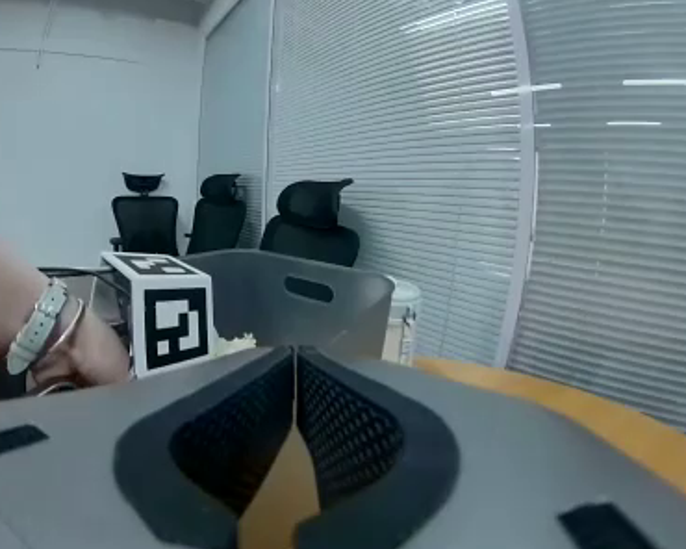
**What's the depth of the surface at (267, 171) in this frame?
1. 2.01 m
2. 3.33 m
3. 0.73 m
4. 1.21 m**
4

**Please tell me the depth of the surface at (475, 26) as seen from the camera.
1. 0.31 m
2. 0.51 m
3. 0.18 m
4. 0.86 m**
2

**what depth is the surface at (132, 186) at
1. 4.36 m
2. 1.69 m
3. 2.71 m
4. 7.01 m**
2

